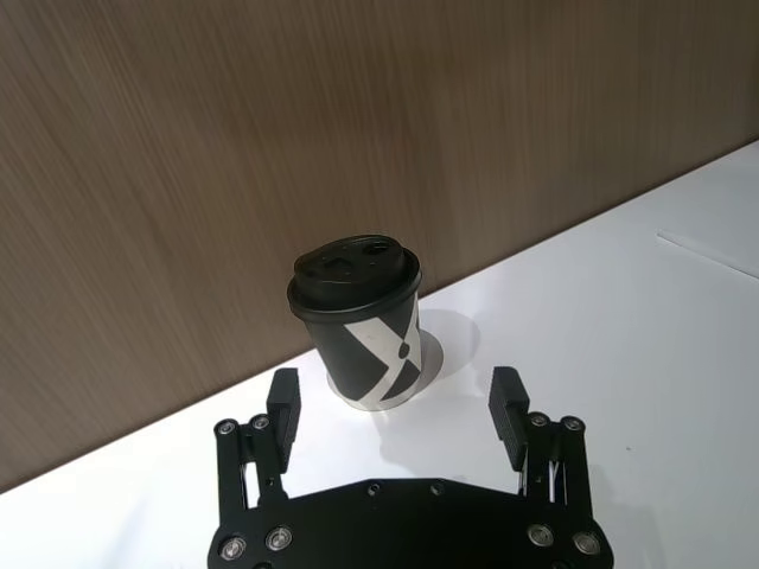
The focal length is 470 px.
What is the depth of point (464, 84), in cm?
37.5
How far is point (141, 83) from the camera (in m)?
0.283
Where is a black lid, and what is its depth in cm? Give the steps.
Pixel: (351, 279)
Edges: (288, 292), (417, 266)
Apparent span = sqrt((417 - 288)^2 + (292 - 266)^2) = 132 px
Physical span: about 8.2 cm
Depth = focal length * physical span / apparent span = 470 * 8.2 / 132 = 29.2 cm
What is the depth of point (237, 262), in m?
0.350
